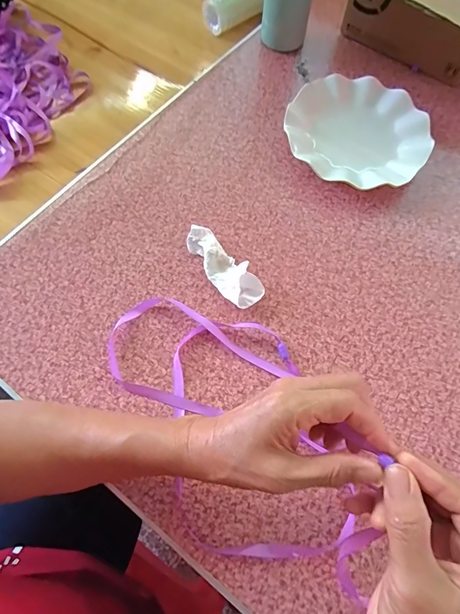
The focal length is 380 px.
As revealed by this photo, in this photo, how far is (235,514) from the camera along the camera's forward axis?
1.101 feet

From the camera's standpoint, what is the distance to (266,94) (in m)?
0.53

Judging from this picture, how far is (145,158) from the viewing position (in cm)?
47.6

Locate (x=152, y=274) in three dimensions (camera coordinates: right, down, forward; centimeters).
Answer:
(-8.5, -3.6, 42.3)

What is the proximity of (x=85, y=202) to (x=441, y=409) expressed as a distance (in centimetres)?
44.6

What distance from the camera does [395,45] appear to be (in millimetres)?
548

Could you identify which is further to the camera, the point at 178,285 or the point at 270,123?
the point at 270,123

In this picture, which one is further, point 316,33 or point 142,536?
point 142,536

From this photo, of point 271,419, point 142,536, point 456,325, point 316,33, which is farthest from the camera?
point 142,536

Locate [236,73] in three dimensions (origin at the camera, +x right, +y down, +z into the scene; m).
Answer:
(0.009, -0.332, 0.543)

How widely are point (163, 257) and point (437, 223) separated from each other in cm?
32.9

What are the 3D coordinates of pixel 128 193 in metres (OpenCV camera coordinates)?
(-0.122, -0.136, 0.460)

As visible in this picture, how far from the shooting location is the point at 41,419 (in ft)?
1.00

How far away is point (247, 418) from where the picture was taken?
26.1cm

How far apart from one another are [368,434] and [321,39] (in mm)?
598

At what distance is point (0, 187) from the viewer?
48.9cm

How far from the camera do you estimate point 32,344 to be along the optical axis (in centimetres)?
38.9

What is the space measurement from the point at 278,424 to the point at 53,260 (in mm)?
316

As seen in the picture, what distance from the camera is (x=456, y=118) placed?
52.4cm

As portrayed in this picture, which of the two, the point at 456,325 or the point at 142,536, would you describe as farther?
the point at 142,536

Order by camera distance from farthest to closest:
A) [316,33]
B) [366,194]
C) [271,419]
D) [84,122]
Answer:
[316,33]
[84,122]
[366,194]
[271,419]

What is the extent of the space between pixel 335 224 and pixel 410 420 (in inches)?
9.04

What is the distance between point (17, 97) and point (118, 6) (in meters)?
0.26
